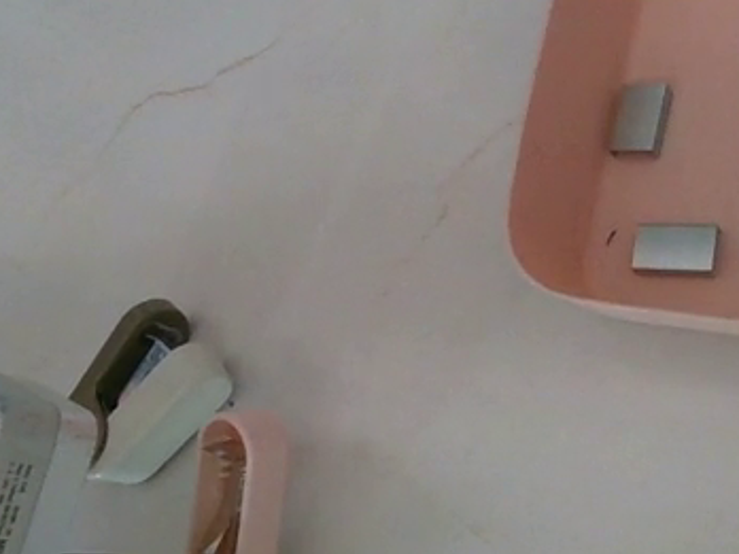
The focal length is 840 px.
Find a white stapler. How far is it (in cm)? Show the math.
Location: (164, 414)
Endpoints: (98, 356), (185, 443)
Size in pixels = sqrt((185 - 98)^2 + (443 - 356)^2) = 123 px
Real size: about 4.2 cm
Distance from the camera = focal length * real size / size in pixels = 840 * 4.2 / 123 = 28.7 cm
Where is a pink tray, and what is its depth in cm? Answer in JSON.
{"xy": [574, 185], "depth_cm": 22.2}
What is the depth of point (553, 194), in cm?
21.5
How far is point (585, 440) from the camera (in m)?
0.224
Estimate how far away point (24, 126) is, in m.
0.386
